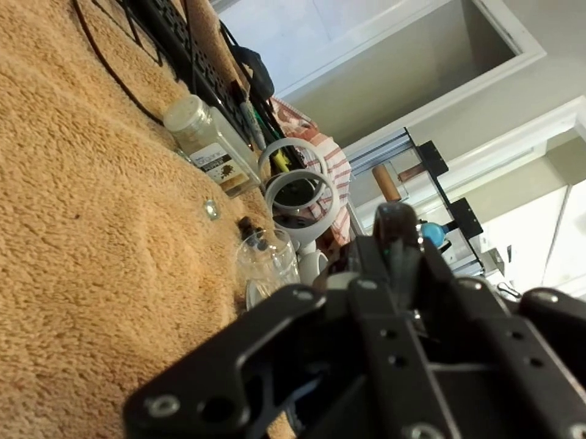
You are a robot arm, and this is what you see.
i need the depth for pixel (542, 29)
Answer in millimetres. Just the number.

3277

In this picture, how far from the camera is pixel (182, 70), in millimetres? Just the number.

500

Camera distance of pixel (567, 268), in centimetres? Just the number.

418.5

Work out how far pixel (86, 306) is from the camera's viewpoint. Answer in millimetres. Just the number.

211

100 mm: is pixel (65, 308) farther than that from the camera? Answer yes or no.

yes

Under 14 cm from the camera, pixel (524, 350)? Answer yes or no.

yes

